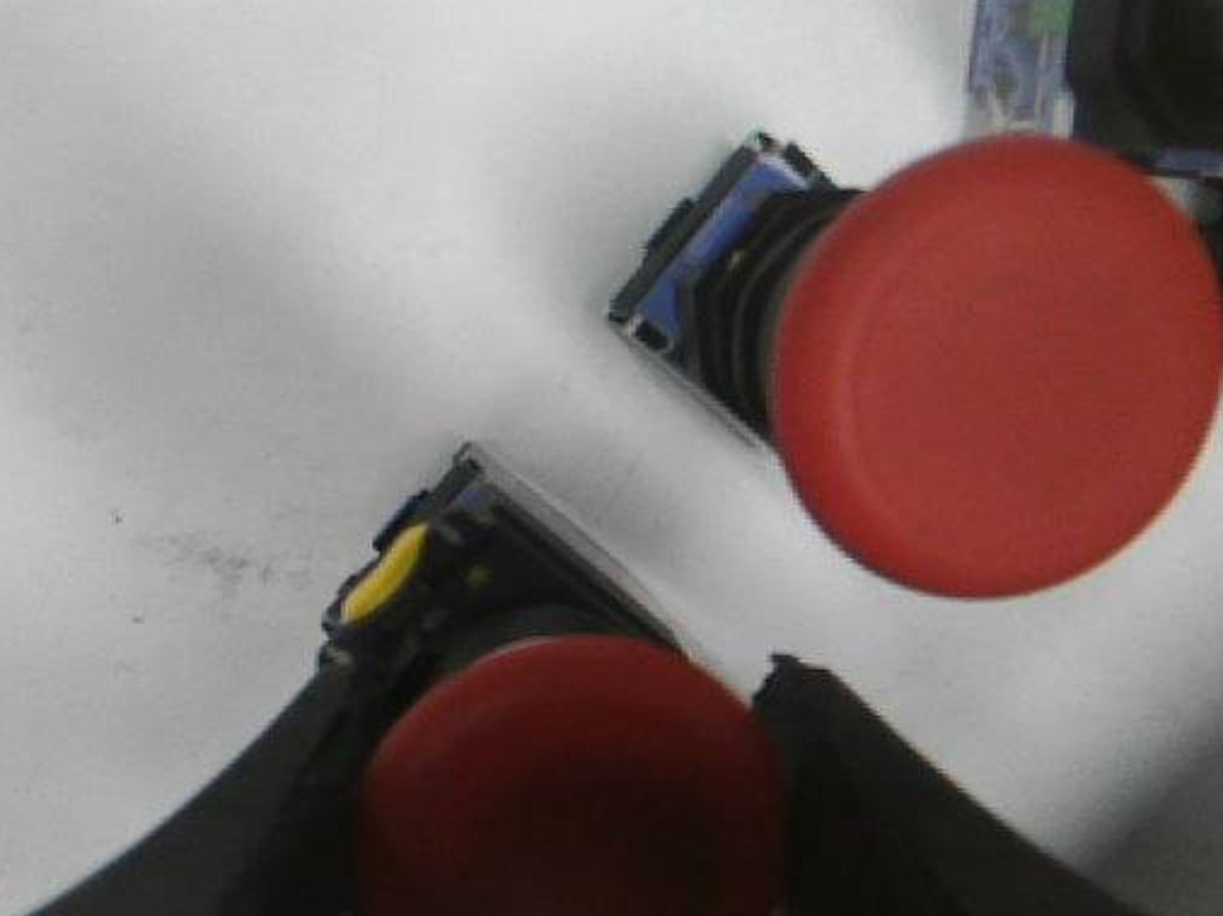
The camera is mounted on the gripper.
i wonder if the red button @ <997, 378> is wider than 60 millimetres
Nope.
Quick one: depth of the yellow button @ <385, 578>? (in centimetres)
13.6 centimetres.
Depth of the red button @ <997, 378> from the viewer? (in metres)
0.095 metres.
